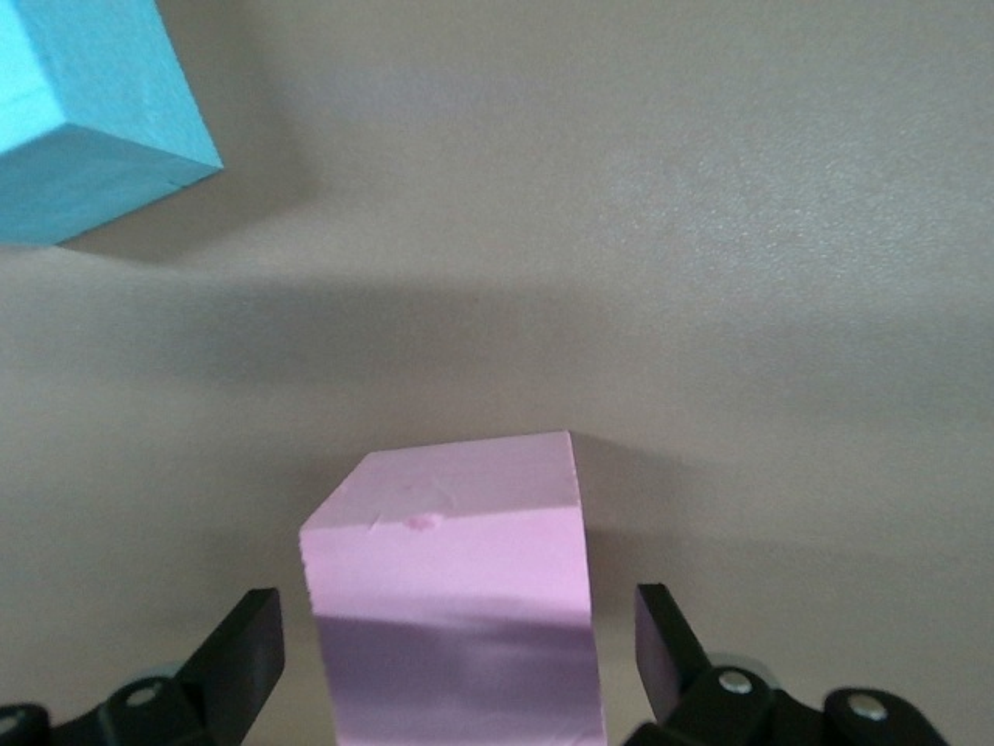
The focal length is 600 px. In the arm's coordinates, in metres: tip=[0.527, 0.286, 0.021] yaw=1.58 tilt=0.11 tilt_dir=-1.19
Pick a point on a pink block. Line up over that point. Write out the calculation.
Pink block: at (452, 622)
Spot straight below the gripper: (461, 594)
Gap right in the picture ≈ 0.004 m
Gap up in the picture ≈ 0.016 m (measured parallel to the ground, though from here the point appears below the landing spot)
Picture right, in the arm's axes = (cos(yaw), sin(yaw)) = (cos(1.58), sin(1.58)) = (-0.009, 1.000)
Picture up, in the arm's axes = (-sin(yaw), cos(yaw)) = (-1.000, -0.009)
Move = gap right × picture right + gap up × picture up = 0.004 × (-0.009, 1.000) + 0.016 × (-1.000, -0.009) = (-0.016, 0.004) m
New position = tip + move = (0.527, 0.286) + (-0.016, 0.004) = (0.511, 0.290) m
Length of the move = √((-0.016)² + 0.004²) = 0.016 m
Lined up already (within 0.02 m)? 0.016 < 0.02, so yes
